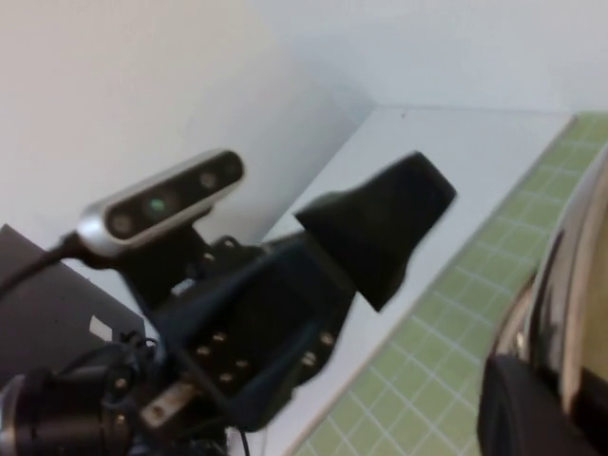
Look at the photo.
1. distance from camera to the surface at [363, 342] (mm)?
756
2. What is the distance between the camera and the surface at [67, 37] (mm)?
941
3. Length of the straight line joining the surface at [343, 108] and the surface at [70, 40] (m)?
0.524
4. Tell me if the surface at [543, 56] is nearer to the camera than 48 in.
yep
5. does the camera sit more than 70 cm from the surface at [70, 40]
yep
